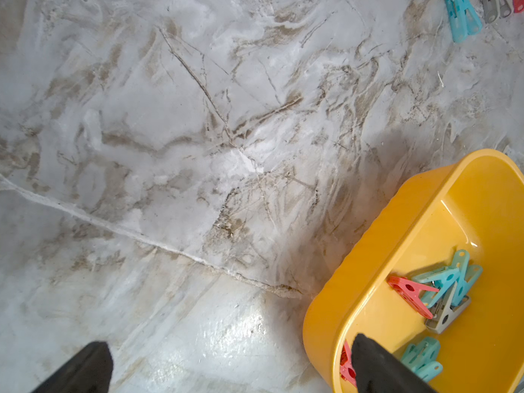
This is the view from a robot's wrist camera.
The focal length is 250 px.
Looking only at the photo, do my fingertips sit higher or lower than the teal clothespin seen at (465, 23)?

lower

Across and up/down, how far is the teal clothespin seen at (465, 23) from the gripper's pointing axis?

right 26.3cm and up 13.3cm

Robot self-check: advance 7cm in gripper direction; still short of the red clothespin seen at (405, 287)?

yes

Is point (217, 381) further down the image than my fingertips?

yes

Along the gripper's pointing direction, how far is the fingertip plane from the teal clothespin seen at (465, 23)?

~28.0cm

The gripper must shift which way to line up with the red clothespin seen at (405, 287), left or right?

right

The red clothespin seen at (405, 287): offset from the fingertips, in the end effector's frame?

right 17.4cm, down 9.2cm and forward 13.1cm

